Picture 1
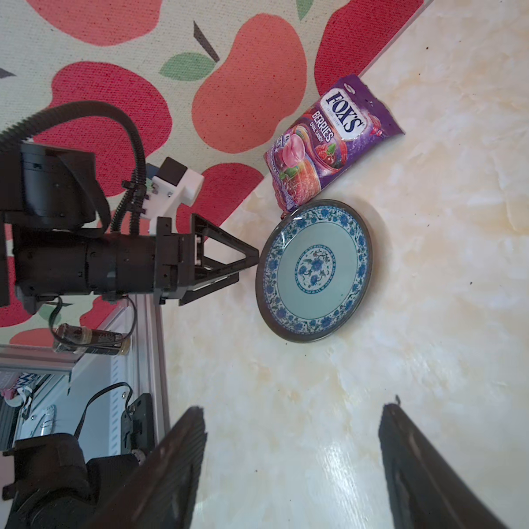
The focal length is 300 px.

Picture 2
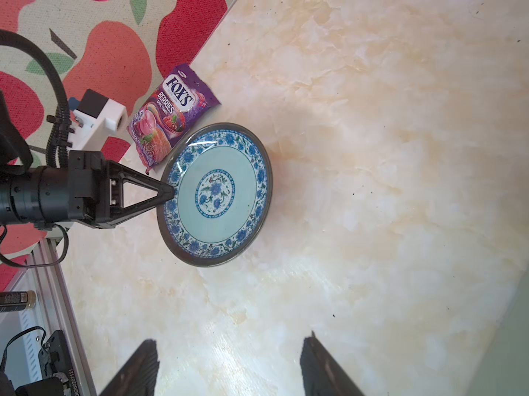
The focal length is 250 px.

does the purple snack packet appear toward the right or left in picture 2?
left
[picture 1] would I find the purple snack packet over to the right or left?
right
